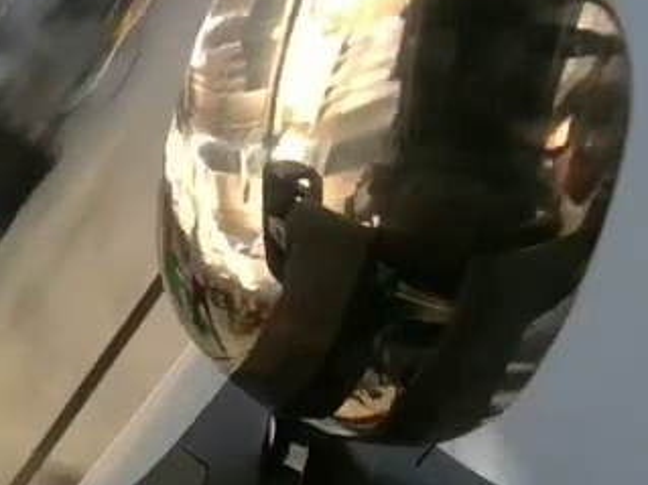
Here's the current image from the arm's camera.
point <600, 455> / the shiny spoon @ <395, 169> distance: 24 cm
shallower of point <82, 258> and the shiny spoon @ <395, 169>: the shiny spoon @ <395, 169>
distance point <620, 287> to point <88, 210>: 224 cm
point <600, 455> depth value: 27 cm
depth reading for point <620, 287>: 30 cm
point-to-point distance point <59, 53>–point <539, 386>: 313 cm
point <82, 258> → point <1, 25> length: 134 cm
